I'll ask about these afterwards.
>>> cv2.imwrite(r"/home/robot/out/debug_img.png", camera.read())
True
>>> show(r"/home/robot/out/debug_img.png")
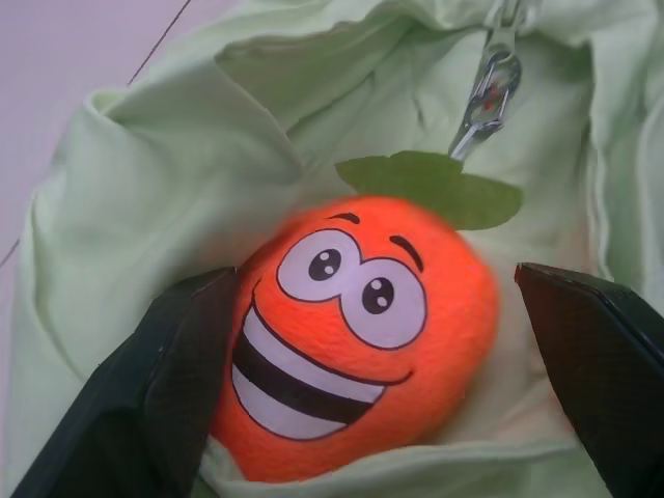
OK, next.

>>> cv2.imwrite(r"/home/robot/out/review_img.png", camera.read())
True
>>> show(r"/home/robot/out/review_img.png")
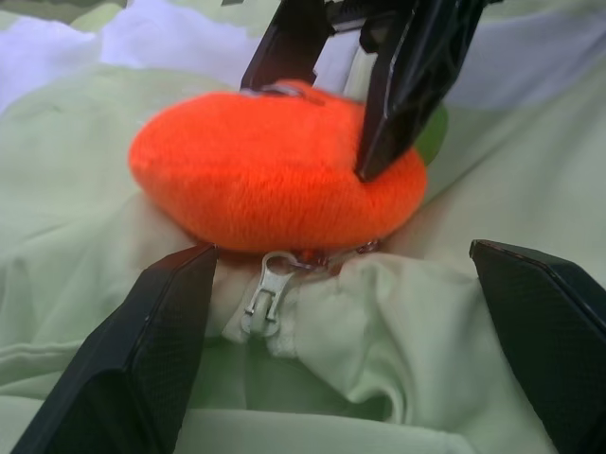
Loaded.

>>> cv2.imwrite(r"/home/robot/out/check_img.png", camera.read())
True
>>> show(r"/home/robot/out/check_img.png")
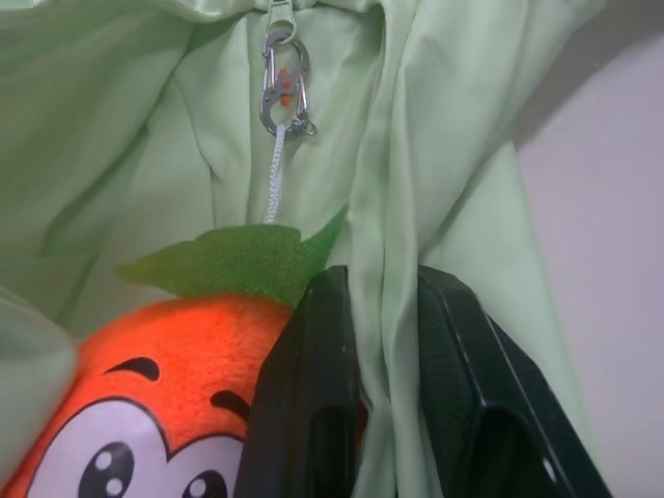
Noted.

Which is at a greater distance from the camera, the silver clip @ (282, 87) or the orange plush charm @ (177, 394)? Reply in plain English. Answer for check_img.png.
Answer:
I think the silver clip.
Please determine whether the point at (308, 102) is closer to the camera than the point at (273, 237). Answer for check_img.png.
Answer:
No.
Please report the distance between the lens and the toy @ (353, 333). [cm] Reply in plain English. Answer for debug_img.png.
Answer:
8 centimeters or so.
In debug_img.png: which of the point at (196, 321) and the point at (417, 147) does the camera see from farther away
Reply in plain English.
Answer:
Farther: the point at (417, 147)
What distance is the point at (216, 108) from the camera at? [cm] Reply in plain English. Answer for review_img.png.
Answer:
It's about 11 centimeters away.
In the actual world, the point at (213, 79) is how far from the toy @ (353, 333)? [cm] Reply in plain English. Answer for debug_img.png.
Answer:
Just about 6 centimeters.
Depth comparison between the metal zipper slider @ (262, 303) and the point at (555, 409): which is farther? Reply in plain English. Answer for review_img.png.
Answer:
The metal zipper slider @ (262, 303) is more distant.
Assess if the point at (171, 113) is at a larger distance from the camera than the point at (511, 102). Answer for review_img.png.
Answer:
No.
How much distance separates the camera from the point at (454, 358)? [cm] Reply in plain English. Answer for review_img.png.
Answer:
It's 8 centimeters away.
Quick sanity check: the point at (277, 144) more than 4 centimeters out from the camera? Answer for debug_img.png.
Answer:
Yes.
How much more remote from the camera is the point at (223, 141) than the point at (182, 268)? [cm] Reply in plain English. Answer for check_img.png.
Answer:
Approximately 3 centimeters.
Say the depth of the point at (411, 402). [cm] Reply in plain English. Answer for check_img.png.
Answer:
Somewhere near 8 centimeters.
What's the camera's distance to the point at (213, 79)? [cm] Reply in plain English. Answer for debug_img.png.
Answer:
That's 8 centimeters.
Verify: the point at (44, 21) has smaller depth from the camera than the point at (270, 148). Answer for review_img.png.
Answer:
No.
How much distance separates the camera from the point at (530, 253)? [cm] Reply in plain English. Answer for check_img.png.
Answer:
10 centimeters from the camera.
